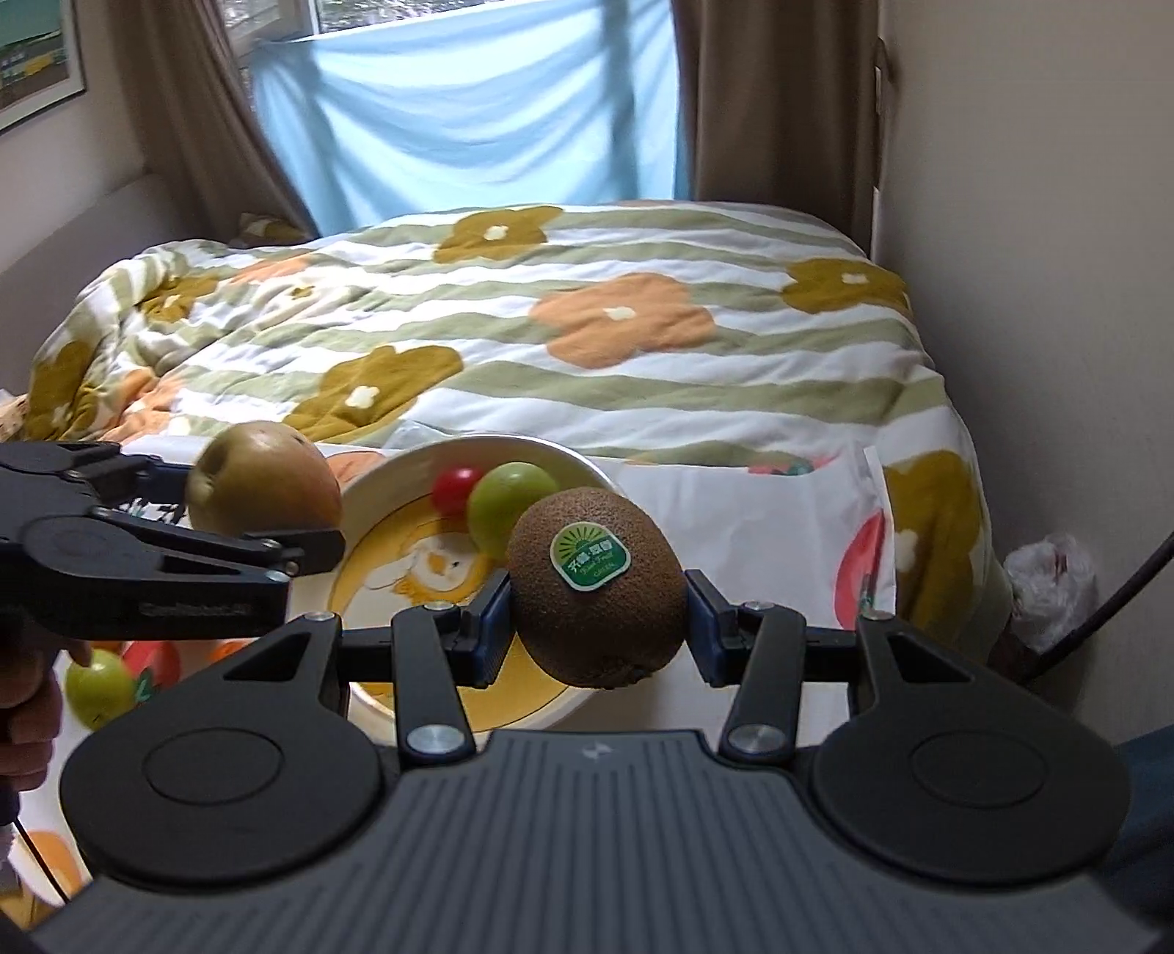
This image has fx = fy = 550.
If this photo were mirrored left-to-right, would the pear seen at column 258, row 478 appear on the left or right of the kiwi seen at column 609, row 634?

Right.

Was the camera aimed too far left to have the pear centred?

No.

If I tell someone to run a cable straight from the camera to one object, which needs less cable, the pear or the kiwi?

The kiwi.

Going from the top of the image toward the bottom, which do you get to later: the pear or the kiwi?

The kiwi.

